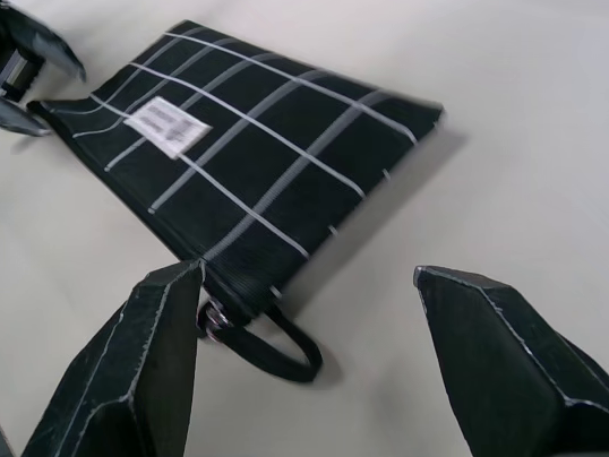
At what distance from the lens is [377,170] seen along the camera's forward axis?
208 mm

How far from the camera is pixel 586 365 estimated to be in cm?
6.5

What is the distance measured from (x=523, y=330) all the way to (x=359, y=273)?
12.4cm

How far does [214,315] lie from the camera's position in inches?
7.37

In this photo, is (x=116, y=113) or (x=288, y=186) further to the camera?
(x=116, y=113)

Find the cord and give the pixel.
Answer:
(283, 346)

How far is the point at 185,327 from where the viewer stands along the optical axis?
3.18 inches

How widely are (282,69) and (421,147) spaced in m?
0.099

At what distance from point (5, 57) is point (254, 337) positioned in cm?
26.5

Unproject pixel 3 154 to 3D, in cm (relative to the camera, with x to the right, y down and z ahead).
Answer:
(-21.1, -5.2, 30.1)

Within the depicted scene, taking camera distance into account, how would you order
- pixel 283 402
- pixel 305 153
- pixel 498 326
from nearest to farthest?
1. pixel 498 326
2. pixel 283 402
3. pixel 305 153

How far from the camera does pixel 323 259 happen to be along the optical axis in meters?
0.199

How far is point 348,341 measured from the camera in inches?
7.04

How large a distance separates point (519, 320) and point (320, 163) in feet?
0.499

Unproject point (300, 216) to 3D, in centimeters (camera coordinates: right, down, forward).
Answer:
(-0.2, -0.5, 20.1)

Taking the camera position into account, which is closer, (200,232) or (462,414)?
(462,414)

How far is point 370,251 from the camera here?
0.198 m

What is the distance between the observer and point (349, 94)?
9.35 inches
